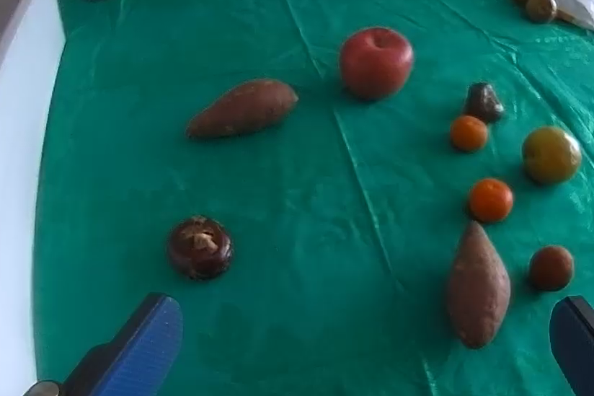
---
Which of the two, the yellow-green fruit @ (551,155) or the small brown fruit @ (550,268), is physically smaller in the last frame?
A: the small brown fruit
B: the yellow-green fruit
A: the small brown fruit
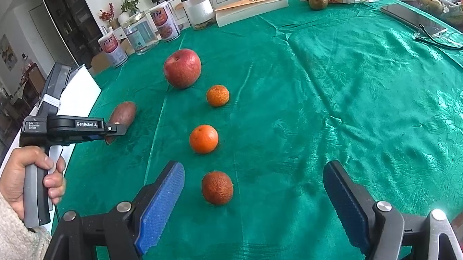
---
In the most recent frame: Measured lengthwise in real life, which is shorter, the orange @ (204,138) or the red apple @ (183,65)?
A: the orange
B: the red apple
A: the orange
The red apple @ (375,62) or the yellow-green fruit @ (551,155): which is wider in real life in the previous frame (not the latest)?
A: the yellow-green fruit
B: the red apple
B: the red apple
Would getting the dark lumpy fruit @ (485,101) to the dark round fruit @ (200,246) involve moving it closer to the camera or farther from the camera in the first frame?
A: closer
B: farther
A: closer
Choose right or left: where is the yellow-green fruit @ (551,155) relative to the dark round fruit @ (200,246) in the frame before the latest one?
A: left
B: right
B: right
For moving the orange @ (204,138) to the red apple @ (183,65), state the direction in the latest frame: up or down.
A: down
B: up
B: up
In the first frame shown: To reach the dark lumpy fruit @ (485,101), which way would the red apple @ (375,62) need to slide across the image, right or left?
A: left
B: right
B: right
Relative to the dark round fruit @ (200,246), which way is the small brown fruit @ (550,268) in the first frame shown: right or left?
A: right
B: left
A: right
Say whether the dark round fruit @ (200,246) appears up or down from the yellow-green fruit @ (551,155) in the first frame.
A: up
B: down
B: down
